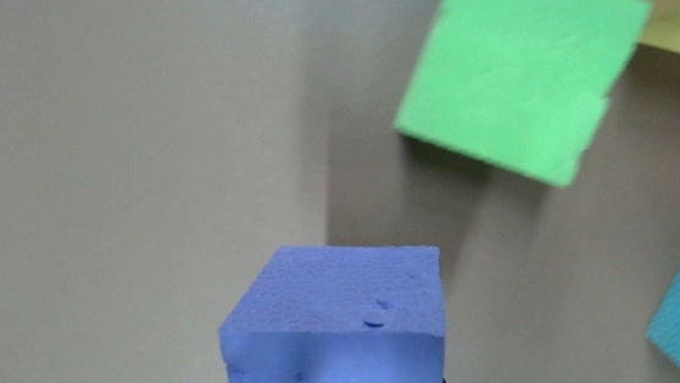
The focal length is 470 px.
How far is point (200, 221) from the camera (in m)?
0.225
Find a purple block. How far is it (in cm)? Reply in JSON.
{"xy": [335, 342], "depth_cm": 11.8}
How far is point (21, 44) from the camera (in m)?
0.207
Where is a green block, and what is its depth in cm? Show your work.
Position in the image: (523, 60)
Endpoints: (430, 30), (608, 99)
Apparent span = √((608 - 430)² + (99 - 30)²) = 191 px
True span ≈ 6.1 cm
Distance from the camera = focal length × true span / apparent span = 470 × 6.1 / 191 = 15.0 cm
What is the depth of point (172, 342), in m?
0.244
